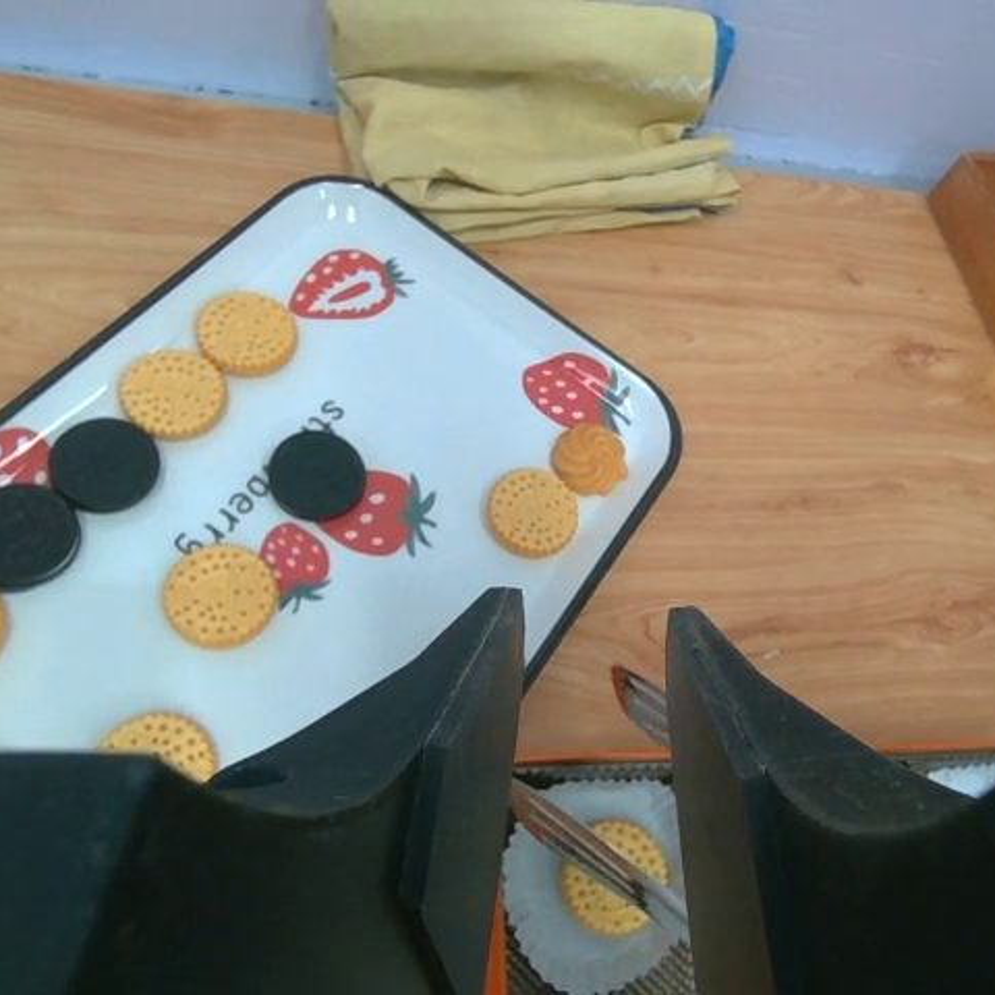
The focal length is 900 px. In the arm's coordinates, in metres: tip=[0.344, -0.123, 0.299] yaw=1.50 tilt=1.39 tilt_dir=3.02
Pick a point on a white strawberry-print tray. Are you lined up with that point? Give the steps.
White strawberry-print tray: pixel (440, 367)
Going straight down, the gripper lands at: (411, 847)
Error right in the image ≈ -0.013 m (measured parallel to the ground, though from here the point appears right of the landing spot)
Error up in the image ≈ 0.246 m
Image right, in the arm's axes = (cos(yaw), sin(yaw)) = (cos(1.50), sin(1.50)) = (0.071, 0.997)
Image up, in the arm's axes = (-sin(yaw), cos(yaw)) = (-0.997, 0.071)
Move = error right * image right + error up * image up = -0.013 * (0.071, 0.997) + 0.246 * (-0.997, 0.071) = (-0.246, 0.005) m
Goal = tip + move = (0.344, -0.123) + (-0.246, 0.005) = (0.098, -0.118) m
Length of the move = sqrt((-0.246)^2 + 0.005^2) = 0.246 m
Lined up (within 0.02 m)? 0.246 >= 0.02, so no
